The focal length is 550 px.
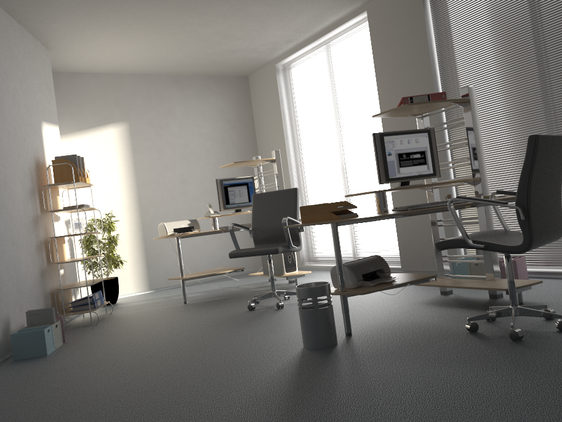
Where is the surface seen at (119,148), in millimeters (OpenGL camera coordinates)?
(-2171, 834, -7303)

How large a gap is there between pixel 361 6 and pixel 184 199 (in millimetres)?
3529

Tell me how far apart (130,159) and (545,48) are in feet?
16.9

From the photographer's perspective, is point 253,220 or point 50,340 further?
point 253,220

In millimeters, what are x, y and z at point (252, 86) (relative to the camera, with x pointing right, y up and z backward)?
(-444, 1909, -8351)

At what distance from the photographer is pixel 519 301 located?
12.1ft

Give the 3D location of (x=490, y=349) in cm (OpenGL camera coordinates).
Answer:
(106, -70, -277)

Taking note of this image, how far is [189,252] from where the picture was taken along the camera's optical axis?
7.71m

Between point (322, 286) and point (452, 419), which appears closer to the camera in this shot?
point (452, 419)

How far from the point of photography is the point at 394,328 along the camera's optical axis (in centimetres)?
348

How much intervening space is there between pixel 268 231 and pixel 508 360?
9.64 feet

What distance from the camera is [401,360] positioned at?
2779 mm

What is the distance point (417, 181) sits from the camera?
18.6ft

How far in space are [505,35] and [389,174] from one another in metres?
1.87

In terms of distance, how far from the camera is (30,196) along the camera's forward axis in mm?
5046

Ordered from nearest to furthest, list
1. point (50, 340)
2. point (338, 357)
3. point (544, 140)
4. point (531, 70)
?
point (544, 140) < point (338, 357) < point (50, 340) < point (531, 70)

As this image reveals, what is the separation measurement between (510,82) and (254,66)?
4.11 metres

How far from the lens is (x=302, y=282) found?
6.31 m

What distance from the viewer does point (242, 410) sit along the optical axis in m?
2.36

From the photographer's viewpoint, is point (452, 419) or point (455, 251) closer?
point (452, 419)

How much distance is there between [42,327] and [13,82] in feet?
7.57

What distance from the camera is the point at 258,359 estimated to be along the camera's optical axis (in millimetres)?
3166

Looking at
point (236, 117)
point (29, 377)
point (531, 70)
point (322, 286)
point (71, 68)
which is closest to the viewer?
point (322, 286)
